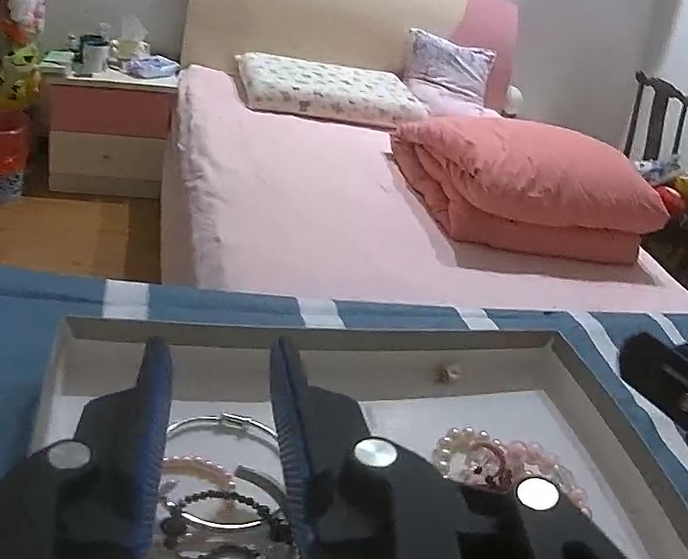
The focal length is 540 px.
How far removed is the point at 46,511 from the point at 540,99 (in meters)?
2.919

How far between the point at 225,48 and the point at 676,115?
7.648 ft

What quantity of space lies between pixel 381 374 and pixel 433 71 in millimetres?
2045

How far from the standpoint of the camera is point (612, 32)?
99.17 inches

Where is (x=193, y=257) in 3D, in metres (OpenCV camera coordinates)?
(-0.294, -0.042, 1.028)

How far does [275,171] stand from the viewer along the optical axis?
1.337 metres

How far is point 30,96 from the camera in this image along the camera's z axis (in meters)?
1.641

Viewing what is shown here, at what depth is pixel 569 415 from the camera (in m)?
0.345

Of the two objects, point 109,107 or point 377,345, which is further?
point 109,107

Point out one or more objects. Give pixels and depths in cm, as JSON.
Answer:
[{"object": "tray", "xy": [627, 431], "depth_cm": 30.4}]

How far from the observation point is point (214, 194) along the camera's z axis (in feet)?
3.816

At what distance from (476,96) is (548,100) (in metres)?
0.664

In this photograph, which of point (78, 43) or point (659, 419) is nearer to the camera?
point (659, 419)

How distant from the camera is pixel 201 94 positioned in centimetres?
169.9

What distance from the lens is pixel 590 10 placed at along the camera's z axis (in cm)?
240.8

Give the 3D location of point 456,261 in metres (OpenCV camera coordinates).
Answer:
(0.256, -0.036, 1.204)

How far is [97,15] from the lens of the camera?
69.47 inches

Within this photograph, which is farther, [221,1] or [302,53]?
[302,53]
